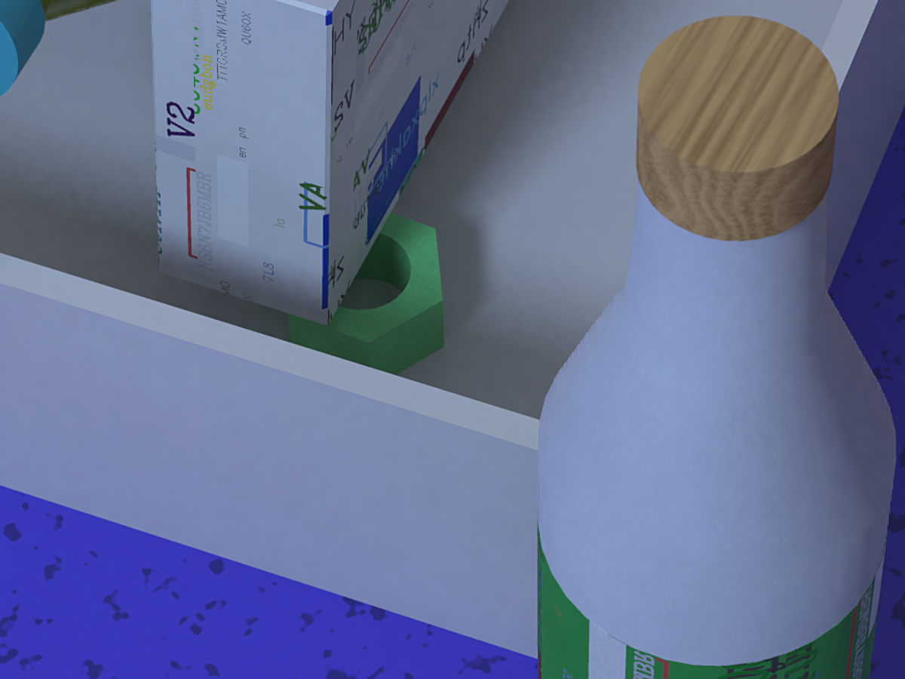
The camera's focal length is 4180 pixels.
farther object (the bottle at (719,397) | the surface at (897,494)) ... the surface at (897,494)
the surface at (421,378) observed depth ... 873 millimetres
closest to lens, the surface at (321,222) or the surface at (624,635) ... the surface at (624,635)
